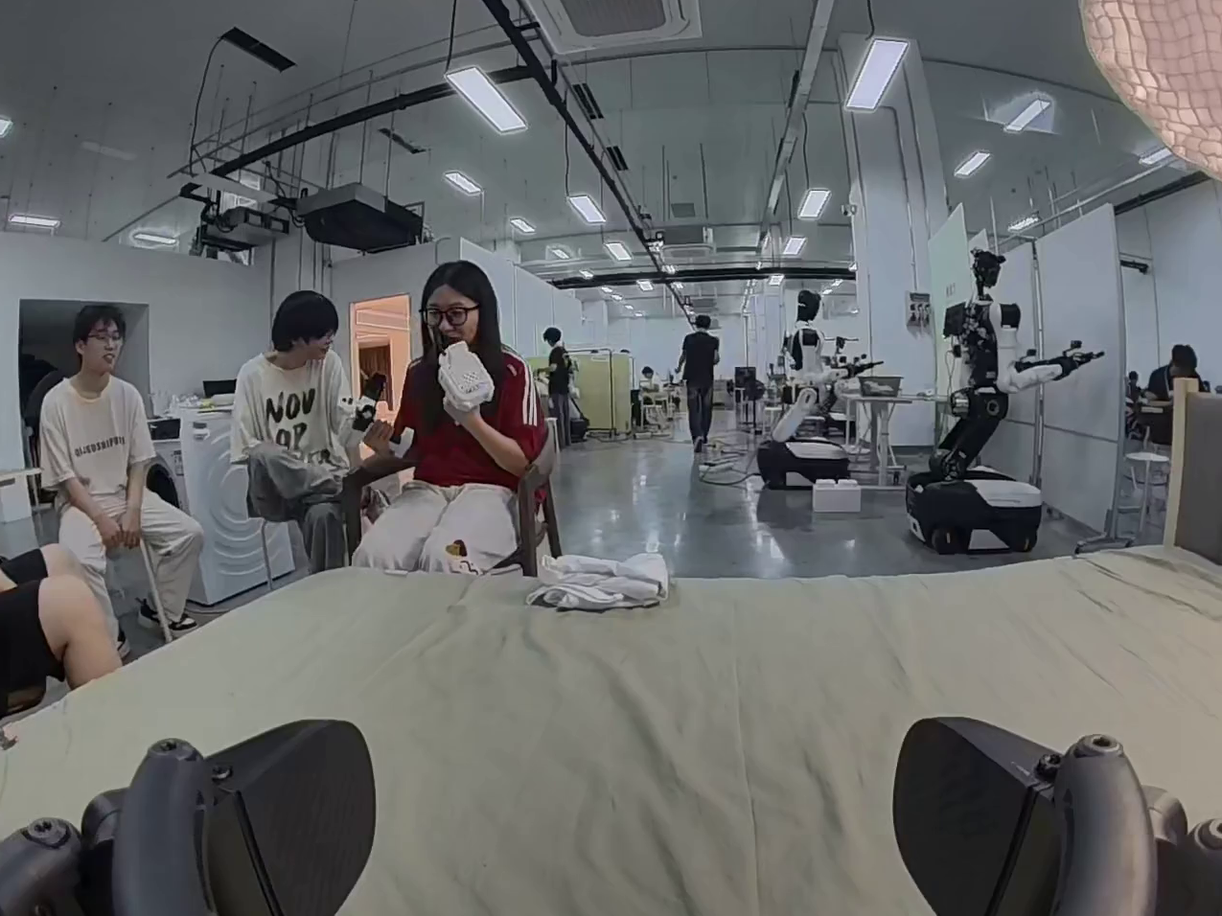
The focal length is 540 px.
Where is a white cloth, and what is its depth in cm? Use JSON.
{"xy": [571, 582], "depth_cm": 90.6}
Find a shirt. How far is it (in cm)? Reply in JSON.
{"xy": [450, 459], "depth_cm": 138.8}
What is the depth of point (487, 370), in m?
1.31
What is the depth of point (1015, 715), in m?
0.47
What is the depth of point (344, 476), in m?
1.48
